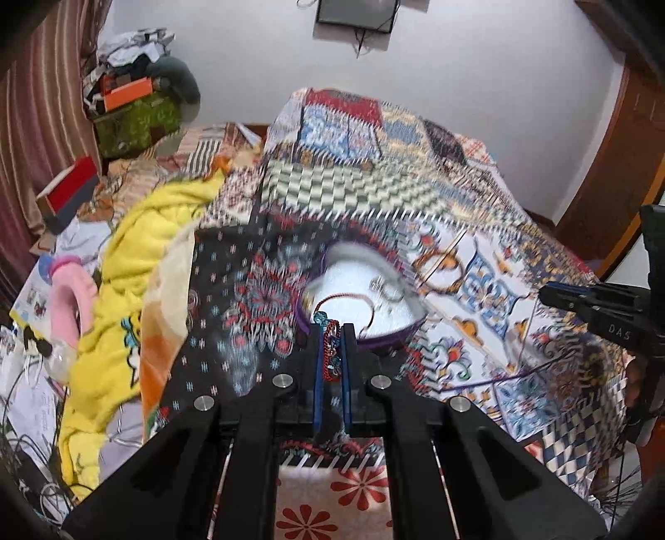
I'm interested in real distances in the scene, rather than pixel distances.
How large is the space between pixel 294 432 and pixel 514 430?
0.681ft

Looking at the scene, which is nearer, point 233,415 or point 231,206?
point 233,415

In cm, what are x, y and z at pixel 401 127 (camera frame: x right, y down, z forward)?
(21.0, -43.7, 69.0)

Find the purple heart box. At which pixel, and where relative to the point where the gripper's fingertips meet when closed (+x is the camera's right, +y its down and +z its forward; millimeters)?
(390,337), offset (41, 15, 46)

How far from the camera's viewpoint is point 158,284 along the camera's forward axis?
248 millimetres

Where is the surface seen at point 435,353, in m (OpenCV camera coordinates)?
(0.090, 0.076, 0.205)

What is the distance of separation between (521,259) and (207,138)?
1.058 m

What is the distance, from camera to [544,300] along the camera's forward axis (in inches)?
6.88

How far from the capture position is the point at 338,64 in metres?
1.107

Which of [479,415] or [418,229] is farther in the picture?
[418,229]

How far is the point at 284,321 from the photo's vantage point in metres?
0.201

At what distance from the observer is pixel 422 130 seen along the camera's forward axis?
70.1cm

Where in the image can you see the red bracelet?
[331,353]

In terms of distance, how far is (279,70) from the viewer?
1135mm

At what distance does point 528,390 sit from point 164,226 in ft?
1.696

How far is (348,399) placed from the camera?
0.075 meters

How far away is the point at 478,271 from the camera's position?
279 millimetres

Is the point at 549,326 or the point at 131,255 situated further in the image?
the point at 131,255

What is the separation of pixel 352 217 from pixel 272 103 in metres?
1.425
